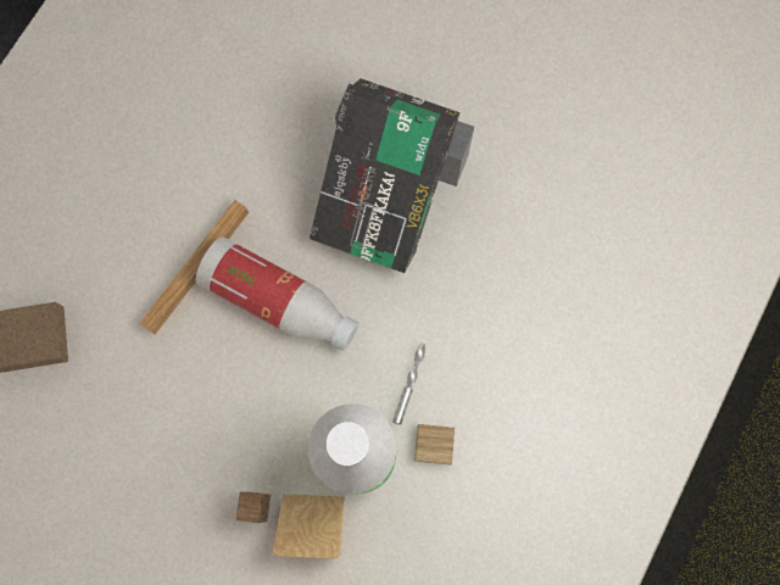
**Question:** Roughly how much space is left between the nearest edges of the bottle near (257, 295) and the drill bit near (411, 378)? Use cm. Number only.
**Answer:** 5.9

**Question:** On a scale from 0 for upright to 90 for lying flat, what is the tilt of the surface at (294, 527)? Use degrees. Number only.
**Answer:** 46

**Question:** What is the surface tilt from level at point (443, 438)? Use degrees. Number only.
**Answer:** 0

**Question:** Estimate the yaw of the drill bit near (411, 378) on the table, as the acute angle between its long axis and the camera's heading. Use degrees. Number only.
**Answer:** 20

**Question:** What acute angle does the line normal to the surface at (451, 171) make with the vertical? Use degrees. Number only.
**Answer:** 90

